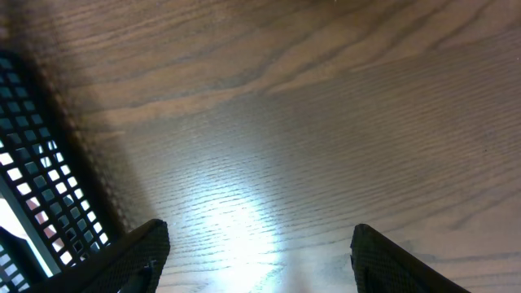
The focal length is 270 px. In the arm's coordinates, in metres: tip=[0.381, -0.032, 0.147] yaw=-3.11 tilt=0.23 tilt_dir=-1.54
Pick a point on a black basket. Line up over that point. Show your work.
Black basket: pixel (51, 190)
Spot straight below the gripper: (259, 148)
Error right in the image ≈ -0.170 m
Error up in the image ≈ -0.028 m
Image right, in the arm's axes = (cos(yaw), sin(yaw)) = (cos(-3.11), sin(-3.11)) = (-1.000, -0.032)
Image up, in the arm's axes = (-sin(yaw), cos(yaw)) = (0.032, -1.000)
Move = error right · image right + error up · image up = -0.170 · (-1.000, -0.032) + (-0.028) · (0.032, -1.000) = (0.169, 0.033) m
New position = tip + move = (0.381, -0.032) + (0.169, 0.033) = (0.550, 0.001) m
Distance to move = √(0.169² + 0.033²) = 0.172 m
Lined up before the move (within 0.02 m)? 0.172 ≥ 0.02, so no
